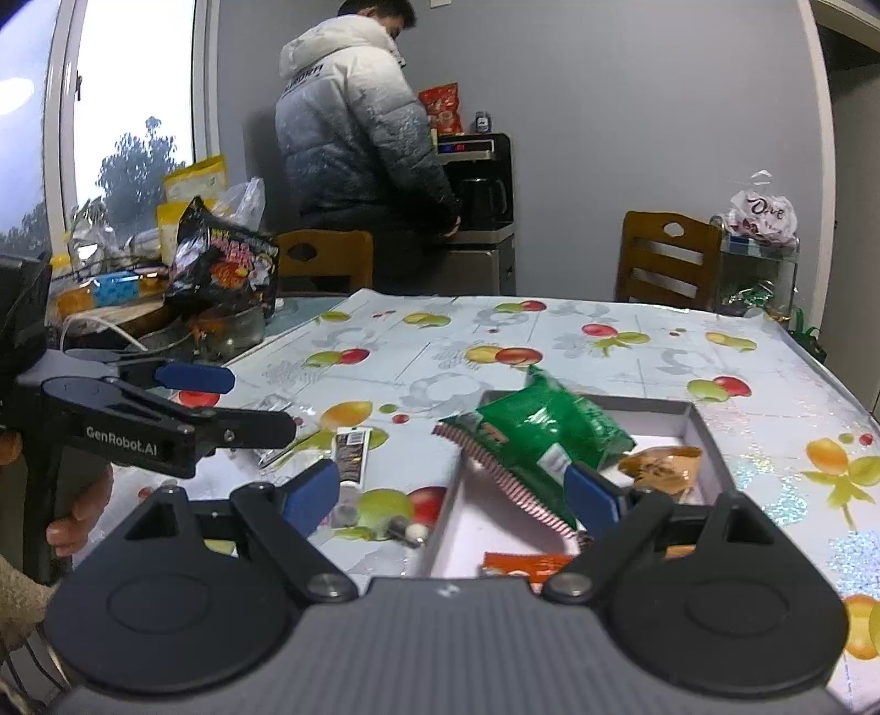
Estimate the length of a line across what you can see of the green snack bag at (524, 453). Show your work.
Actual size ≈ 8.2 cm
Edges: (500, 487), (571, 392)
Size in the image = √((571 - 500)² + (487 - 392)²) = 119 px
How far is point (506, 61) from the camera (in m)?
1.23
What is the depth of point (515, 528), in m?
0.26
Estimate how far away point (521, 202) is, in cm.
145.7
